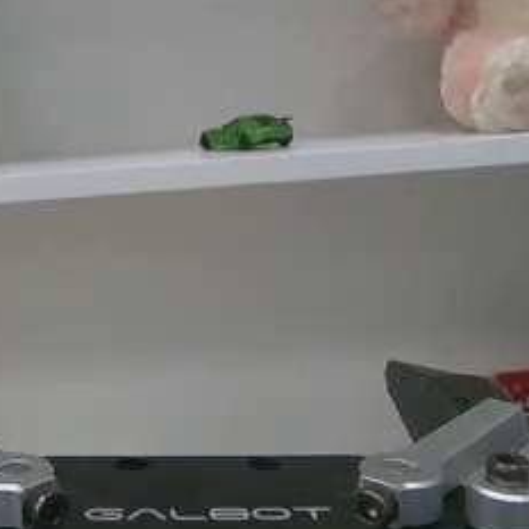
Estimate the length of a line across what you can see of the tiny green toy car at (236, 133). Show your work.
True span: about 7.1 cm
Edges: (200, 138), (292, 127)
Span in the image = sqrt((292 - 200)^2 + (138 - 127)^2) = 93 px
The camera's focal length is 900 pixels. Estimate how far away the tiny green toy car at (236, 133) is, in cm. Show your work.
Depth = focal length * true span / span in the image = 900 * 7.1 / 93 = 68.7 cm
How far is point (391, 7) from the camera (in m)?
0.676
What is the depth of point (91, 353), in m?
0.850
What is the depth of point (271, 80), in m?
0.812
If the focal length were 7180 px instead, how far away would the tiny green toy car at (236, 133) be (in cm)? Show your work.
Depth = focal length * true span / span in the image = 7180 * 7.1 / 93 = 548.2 cm
